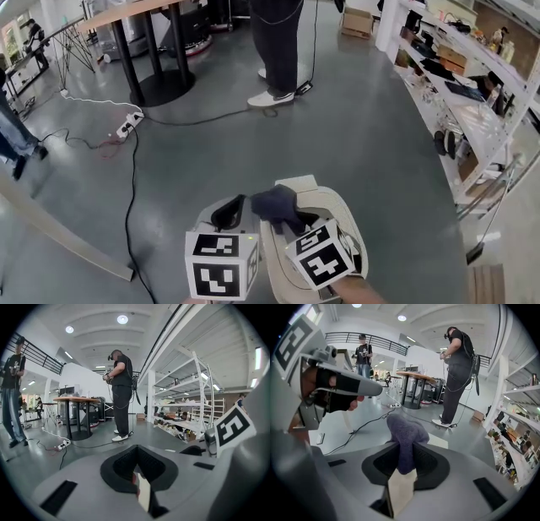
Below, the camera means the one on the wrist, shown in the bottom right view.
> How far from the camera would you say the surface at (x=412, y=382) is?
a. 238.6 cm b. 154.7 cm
a. 238.6 cm
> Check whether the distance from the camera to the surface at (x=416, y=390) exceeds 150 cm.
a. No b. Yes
b. Yes
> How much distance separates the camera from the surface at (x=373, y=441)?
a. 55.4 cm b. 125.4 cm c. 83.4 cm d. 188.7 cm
a. 55.4 cm
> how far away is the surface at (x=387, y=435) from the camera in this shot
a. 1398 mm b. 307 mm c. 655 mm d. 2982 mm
c. 655 mm
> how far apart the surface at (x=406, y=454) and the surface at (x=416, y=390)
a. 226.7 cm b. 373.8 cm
a. 226.7 cm
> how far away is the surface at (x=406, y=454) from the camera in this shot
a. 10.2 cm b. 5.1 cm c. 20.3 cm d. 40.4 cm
a. 10.2 cm
